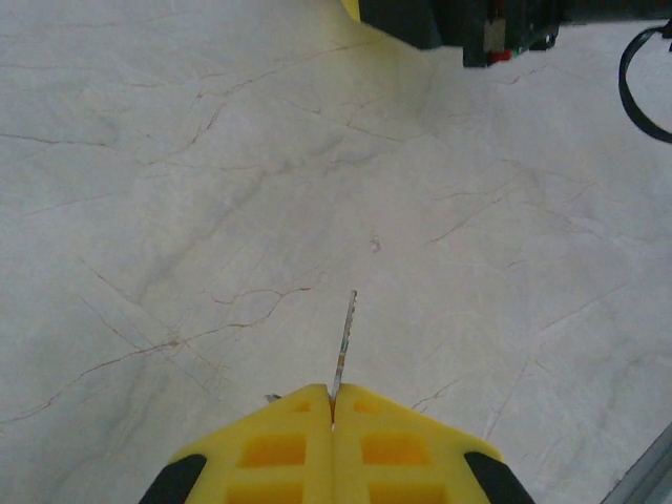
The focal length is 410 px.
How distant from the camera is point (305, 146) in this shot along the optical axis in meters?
0.169

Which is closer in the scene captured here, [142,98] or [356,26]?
[142,98]

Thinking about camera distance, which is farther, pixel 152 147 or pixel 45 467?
pixel 152 147

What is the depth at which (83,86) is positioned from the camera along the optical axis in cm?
13.2

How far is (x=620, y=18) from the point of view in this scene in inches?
4.72

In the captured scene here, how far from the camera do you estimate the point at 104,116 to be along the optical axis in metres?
0.134

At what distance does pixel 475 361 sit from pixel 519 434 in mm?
43

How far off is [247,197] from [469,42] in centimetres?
9.2

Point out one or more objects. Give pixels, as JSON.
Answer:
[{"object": "key", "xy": [345, 336]}]

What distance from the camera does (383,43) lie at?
0.668ft

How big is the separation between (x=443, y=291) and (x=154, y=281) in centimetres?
12.4

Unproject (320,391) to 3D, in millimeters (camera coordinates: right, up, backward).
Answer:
(-2, -29, -86)

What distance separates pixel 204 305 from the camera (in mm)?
137

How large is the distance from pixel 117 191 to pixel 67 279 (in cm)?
3.1

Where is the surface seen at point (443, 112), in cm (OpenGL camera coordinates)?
(5.9, 7.3, -21.5)

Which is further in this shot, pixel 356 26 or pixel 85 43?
pixel 356 26

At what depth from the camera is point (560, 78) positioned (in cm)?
28.0

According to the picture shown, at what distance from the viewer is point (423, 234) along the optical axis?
19.1 centimetres
